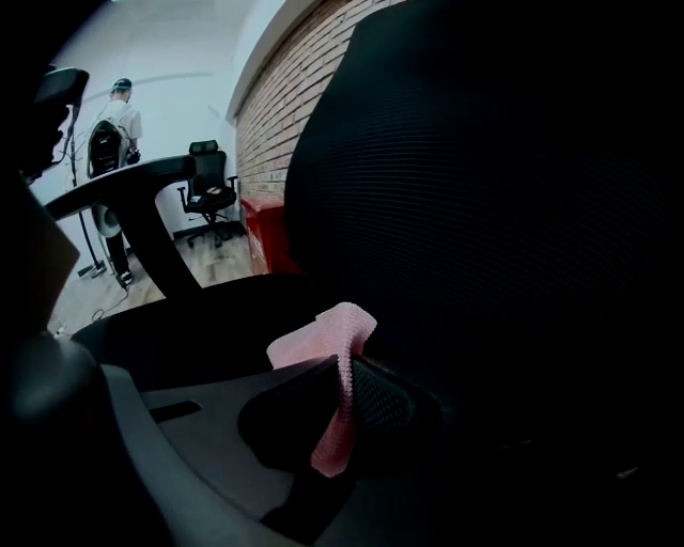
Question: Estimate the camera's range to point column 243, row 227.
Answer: 179.1 centimeters.

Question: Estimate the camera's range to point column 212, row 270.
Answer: 106.8 centimeters.

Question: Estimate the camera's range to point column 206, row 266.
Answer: 111.4 centimeters.

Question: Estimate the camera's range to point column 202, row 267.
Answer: 109.2 centimeters.

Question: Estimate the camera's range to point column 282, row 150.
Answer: 59.6 centimeters.

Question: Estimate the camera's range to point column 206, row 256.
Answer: 125.0 centimeters.

